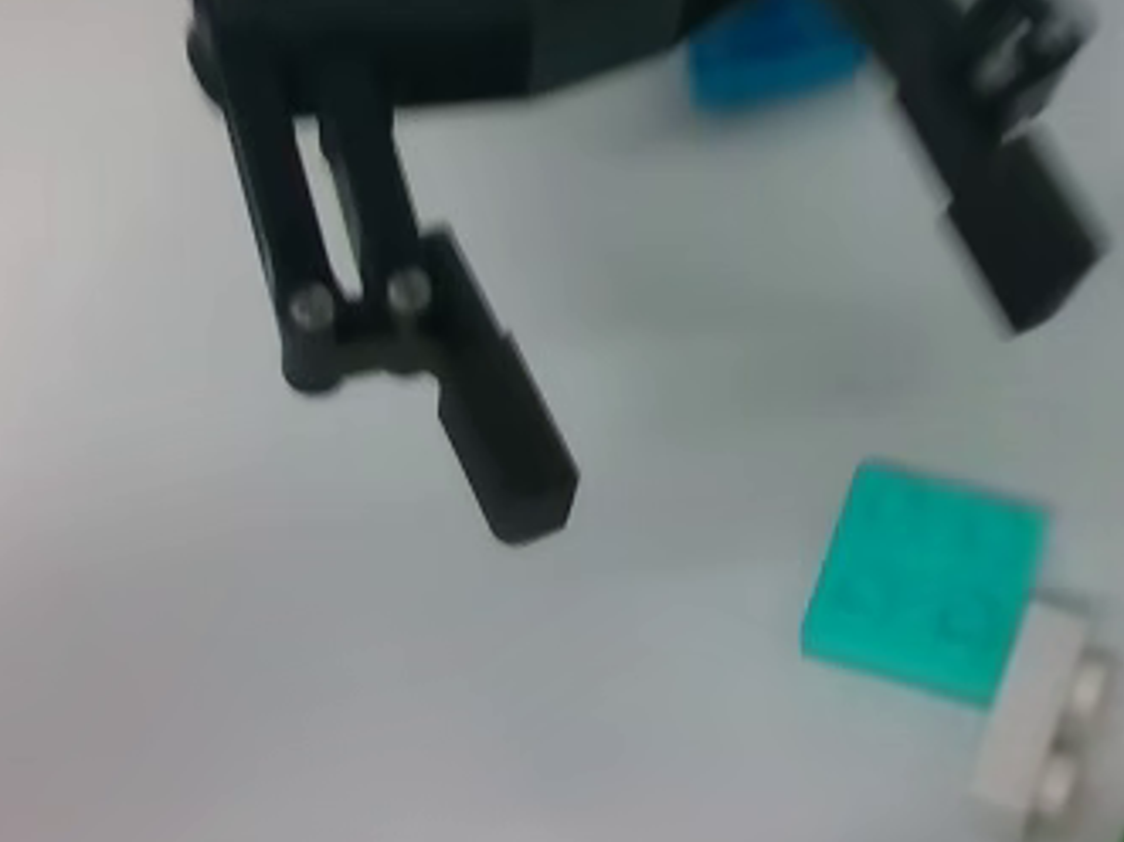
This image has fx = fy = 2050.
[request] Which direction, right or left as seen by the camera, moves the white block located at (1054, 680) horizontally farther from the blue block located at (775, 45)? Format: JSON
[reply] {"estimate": "right"}
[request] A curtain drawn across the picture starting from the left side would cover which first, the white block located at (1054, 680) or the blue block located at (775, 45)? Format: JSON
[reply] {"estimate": "the blue block"}
